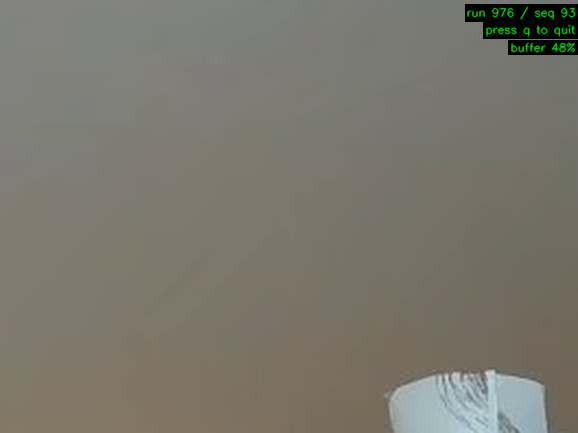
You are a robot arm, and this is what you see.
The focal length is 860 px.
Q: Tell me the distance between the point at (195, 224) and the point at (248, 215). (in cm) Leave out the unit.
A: 2.6
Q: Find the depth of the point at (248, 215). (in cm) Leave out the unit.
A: 40.8
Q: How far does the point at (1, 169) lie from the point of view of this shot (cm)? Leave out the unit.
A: 43.1
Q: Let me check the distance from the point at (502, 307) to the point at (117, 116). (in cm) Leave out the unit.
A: 19.6
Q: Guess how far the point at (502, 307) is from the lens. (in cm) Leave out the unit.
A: 39.2
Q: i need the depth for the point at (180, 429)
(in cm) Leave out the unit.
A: 44.6
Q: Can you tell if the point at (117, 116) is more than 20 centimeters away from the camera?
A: Yes.
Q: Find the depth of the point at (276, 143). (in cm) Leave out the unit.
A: 39.7
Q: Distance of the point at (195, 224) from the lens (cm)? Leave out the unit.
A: 41.6
